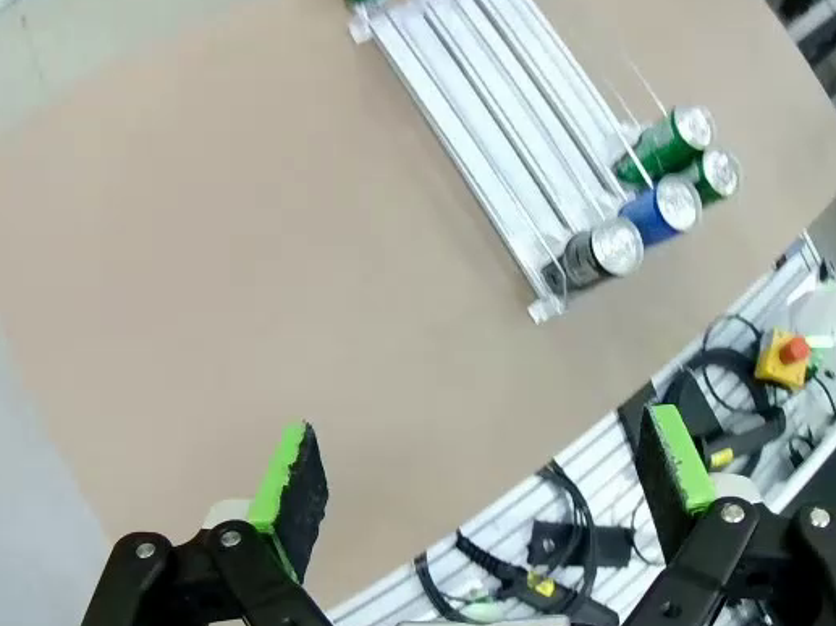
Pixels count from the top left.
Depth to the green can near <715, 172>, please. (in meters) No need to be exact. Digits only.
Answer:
0.53
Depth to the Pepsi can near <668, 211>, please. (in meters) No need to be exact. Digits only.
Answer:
0.50
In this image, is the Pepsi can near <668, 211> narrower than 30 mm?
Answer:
Nope
